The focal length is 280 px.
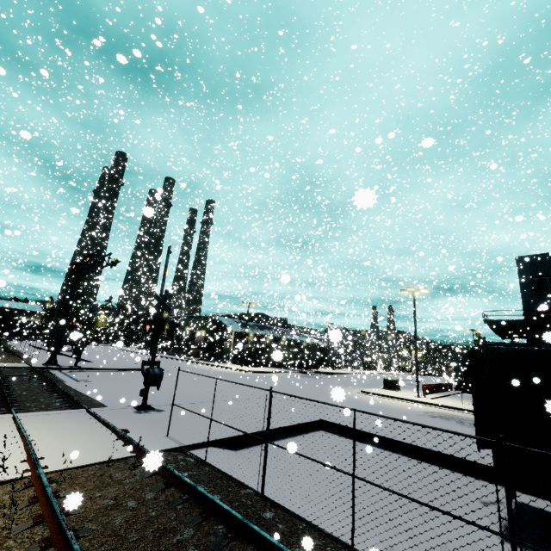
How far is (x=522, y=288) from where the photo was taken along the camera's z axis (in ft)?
93.8

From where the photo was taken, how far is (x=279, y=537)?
4.16 m

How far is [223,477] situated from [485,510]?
6.56 meters

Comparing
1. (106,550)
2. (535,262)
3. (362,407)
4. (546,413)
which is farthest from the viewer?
(535,262)

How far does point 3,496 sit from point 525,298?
38.4m

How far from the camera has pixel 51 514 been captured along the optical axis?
4.32 m

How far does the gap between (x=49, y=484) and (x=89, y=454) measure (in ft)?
4.79

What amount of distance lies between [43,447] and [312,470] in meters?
7.22

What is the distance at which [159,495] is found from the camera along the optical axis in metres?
4.99

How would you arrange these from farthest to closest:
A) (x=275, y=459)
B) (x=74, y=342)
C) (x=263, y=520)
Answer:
(x=74, y=342) > (x=275, y=459) > (x=263, y=520)

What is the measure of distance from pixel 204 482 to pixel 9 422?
23.4 ft

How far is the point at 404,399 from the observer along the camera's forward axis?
76.6ft

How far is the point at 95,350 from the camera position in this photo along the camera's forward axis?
172 ft

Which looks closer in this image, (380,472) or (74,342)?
(380,472)

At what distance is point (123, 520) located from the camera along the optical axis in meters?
4.49

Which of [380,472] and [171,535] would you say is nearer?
[171,535]

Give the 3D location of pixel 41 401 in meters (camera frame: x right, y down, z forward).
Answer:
(-10.02, 5.41, 11.81)

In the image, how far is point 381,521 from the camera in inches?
235

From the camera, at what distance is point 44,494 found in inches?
189

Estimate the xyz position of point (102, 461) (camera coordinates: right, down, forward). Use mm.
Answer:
(-4136, 4446, 6602)

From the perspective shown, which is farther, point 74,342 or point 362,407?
point 74,342

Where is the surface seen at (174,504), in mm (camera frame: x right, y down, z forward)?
(-1849, 4178, 5035)

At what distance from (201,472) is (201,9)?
919cm
